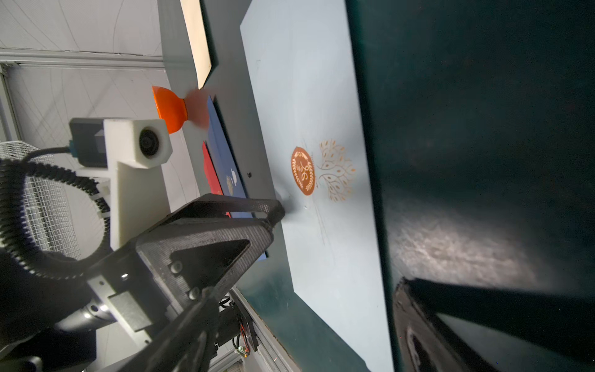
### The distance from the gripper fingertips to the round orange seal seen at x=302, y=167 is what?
0.074 meters

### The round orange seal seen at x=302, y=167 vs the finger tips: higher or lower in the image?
higher

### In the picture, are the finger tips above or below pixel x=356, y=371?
above

